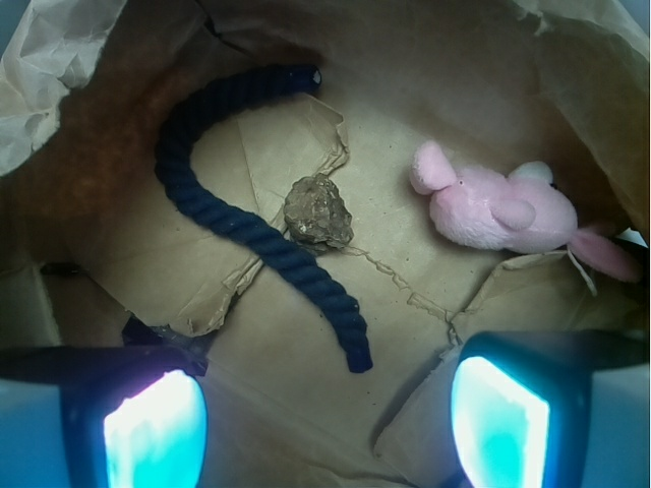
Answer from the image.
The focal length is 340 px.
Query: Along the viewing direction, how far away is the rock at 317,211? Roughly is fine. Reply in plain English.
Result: Roughly 155 millimeters.
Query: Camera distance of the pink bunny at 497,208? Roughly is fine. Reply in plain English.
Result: Around 133 millimeters.
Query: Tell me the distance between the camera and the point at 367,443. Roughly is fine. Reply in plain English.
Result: I'd estimate 168 millimeters.
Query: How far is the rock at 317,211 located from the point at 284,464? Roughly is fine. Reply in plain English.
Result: Roughly 134 millimeters.
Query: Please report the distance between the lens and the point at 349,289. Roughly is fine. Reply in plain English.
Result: It's 172 millimeters away.
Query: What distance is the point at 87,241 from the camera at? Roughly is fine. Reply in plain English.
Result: I'd estimate 191 millimeters.
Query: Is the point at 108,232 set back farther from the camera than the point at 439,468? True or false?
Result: True.
